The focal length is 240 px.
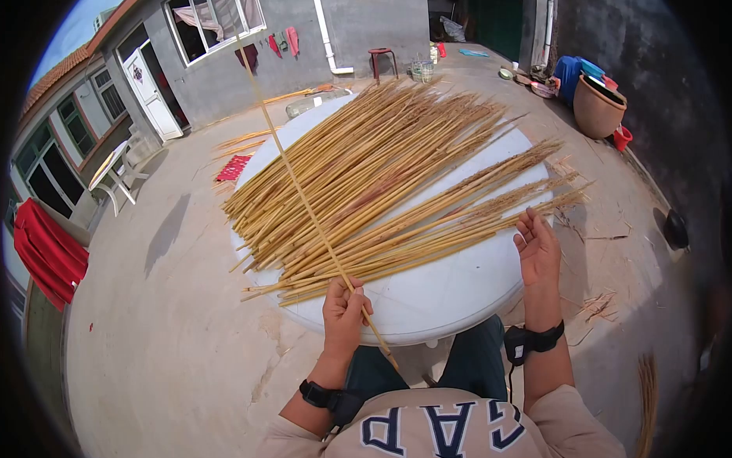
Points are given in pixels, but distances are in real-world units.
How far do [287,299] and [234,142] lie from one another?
238.7cm

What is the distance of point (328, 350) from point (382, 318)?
0.108 metres

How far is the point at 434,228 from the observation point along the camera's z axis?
0.452m

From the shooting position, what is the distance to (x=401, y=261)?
422 millimetres

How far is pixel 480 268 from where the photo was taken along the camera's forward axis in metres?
0.402

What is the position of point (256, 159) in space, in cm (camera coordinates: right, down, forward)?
(-34.1, -21.3, 66.9)

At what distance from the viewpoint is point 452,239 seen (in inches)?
17.10

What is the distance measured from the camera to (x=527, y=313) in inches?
12.11

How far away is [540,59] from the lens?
7.928ft

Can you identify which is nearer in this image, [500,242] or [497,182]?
[500,242]

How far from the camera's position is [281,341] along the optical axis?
1041mm

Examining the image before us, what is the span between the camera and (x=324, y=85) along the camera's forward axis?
8.679 feet

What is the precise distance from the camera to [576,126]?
177.7 centimetres

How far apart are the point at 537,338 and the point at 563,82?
3482 millimetres

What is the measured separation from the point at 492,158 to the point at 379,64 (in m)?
2.770

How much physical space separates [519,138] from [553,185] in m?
0.207

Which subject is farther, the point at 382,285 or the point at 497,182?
the point at 497,182

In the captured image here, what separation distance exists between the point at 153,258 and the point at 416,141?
2.176m

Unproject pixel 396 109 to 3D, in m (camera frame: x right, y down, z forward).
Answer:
(0.096, -0.381, 0.697)

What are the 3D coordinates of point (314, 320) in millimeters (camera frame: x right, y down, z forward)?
(-90, 158, 392)
